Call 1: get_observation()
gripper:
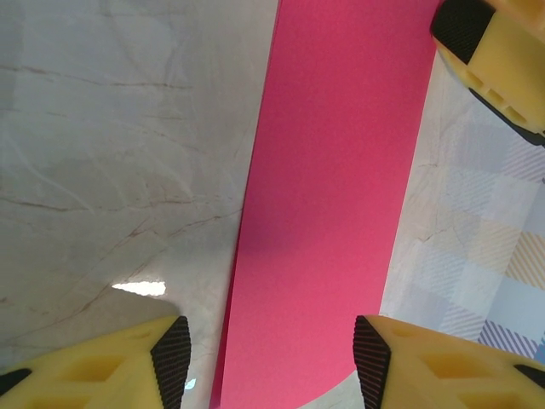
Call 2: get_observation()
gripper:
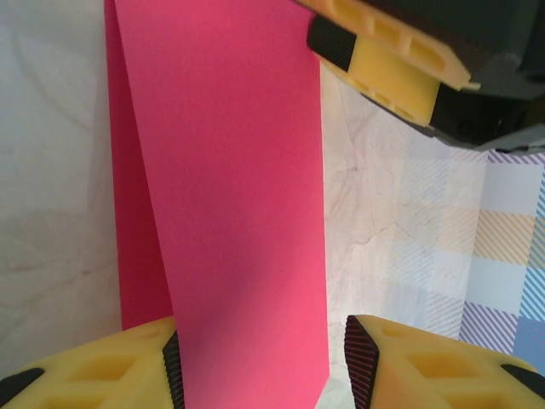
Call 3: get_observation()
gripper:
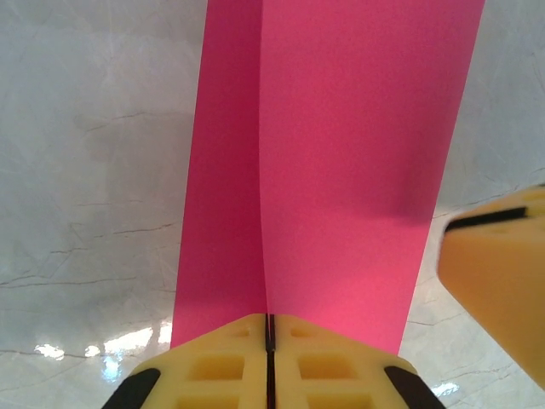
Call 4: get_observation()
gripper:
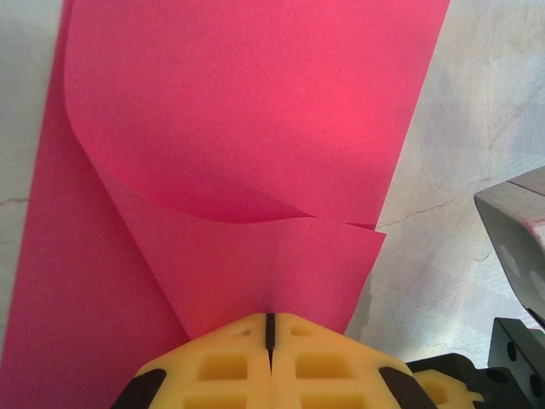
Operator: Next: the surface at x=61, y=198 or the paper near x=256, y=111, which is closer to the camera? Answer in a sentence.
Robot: The surface at x=61, y=198 sits closer.
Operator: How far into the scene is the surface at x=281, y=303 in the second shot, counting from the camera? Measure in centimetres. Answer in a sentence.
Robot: It's roughly 14.8 cm from the lens.
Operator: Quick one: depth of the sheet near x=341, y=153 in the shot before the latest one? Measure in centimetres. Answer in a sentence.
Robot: I'd estimate 11.4 cm.
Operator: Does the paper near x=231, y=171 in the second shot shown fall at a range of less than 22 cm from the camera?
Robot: yep
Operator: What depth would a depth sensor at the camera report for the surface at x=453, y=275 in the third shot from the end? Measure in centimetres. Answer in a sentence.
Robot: I'd say 46.7 cm.
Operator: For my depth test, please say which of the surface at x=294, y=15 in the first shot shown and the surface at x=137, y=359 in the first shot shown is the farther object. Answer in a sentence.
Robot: I think the surface at x=294, y=15 in the first shot shown.
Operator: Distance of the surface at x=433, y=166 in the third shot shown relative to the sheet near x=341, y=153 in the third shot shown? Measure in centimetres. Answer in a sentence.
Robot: I'd say 4.5 cm.
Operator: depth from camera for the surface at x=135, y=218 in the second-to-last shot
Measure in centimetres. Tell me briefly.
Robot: 10.2 cm.
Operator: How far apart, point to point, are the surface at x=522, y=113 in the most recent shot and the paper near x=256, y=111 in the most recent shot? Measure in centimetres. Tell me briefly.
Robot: Straight line: 17.0 cm.
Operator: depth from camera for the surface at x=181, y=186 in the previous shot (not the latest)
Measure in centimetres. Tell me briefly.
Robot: Roughly 10.5 cm.
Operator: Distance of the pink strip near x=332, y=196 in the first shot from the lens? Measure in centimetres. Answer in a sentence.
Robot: It's 12.3 cm away.
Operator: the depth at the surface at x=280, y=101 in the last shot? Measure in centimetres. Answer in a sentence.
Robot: It's 8.0 cm away.
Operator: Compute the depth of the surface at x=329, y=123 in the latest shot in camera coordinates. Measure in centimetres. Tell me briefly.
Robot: 9.1 cm or so.
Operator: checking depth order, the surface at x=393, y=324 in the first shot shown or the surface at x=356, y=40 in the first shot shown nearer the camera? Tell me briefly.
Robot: the surface at x=393, y=324 in the first shot shown
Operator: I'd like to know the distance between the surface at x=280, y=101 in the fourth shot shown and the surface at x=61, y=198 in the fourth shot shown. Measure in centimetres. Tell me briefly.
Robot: 5.1 cm or so.
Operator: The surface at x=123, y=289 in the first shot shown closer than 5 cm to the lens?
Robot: nope
